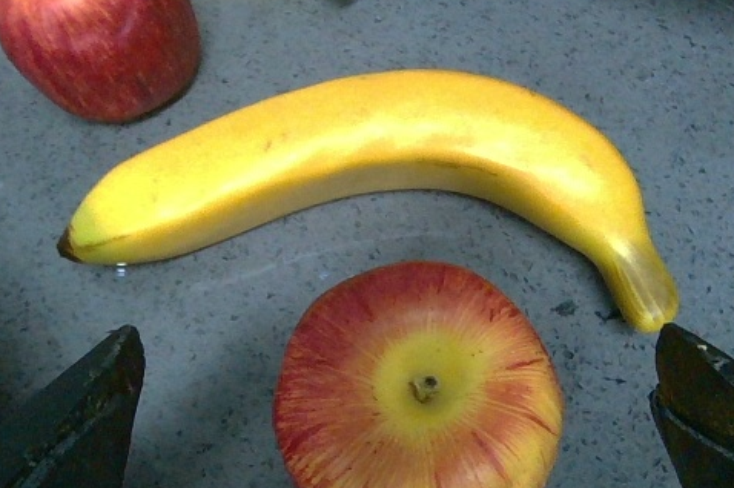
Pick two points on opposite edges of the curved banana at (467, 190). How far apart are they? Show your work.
Actual span ≈ 15.6 cm
Opposite edges: (144, 151), (644, 212)
Span in the image = sqrt((644 - 144)^2 + (212 - 151)^2) = 504 px
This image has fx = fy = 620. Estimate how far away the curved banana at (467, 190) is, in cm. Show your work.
Depth = focal length * actual span / span in the image = 620 * 15.6 / 504 = 19.2 cm
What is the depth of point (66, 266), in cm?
21.5
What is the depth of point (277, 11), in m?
0.265
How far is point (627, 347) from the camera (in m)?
0.189
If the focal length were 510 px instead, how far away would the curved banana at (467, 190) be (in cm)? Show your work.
Depth = focal length * actual span / span in the image = 510 * 15.6 / 504 = 15.8 cm
